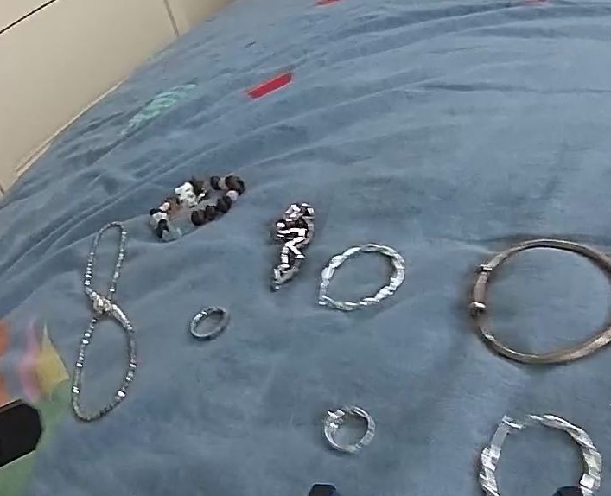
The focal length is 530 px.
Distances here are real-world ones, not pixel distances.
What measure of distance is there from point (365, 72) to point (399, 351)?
30.9 centimetres

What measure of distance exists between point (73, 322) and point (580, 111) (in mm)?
350

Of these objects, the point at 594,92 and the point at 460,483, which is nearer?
the point at 460,483

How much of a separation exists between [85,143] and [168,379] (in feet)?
1.59

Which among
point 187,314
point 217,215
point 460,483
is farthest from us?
point 217,215

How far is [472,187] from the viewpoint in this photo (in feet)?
0.89

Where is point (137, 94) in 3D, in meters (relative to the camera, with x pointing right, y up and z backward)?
(-0.245, 0.222, -0.713)

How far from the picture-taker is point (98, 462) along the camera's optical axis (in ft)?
0.75

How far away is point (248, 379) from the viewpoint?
230 millimetres

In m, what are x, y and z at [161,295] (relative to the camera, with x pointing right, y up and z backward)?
(-0.084, -0.024, -0.301)

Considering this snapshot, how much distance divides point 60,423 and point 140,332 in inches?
2.68

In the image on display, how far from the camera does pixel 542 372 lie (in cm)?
17.5

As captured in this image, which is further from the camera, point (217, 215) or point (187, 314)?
point (217, 215)

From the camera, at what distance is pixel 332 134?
0.37m

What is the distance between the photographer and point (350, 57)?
494 millimetres

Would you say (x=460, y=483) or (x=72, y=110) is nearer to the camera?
(x=460, y=483)

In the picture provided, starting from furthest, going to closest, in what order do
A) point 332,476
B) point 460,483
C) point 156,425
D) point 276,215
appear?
point 276,215
point 156,425
point 332,476
point 460,483

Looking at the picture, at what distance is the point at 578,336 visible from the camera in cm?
18.1

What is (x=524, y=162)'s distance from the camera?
27.5cm

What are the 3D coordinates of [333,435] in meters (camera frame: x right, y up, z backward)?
(0.009, -0.070, -0.191)

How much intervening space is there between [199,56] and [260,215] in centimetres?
51.8

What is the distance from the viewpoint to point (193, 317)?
0.28 meters

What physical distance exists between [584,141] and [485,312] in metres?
0.14
